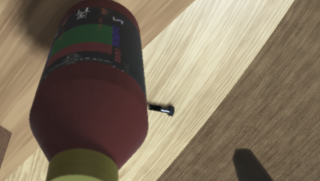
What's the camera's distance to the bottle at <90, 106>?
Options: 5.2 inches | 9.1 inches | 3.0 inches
5.2 inches
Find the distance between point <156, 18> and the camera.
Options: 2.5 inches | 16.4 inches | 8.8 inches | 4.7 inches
8.8 inches
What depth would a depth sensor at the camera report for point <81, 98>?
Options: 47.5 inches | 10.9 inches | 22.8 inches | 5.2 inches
5.2 inches
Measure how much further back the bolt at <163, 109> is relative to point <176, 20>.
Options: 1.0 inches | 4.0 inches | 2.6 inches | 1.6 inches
1.6 inches
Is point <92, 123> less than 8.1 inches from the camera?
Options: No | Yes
Yes
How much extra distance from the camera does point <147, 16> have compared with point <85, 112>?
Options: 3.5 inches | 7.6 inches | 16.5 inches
3.5 inches
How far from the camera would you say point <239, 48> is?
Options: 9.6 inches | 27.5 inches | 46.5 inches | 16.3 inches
9.6 inches
